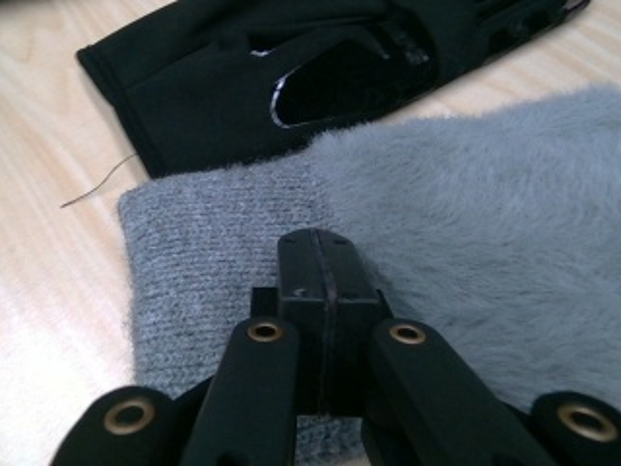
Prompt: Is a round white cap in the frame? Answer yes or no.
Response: no

Prompt: Need to know if the point at x=346, y=437 is further from the camera than the point at x=245, y=162. Answer yes or no.
Response: no

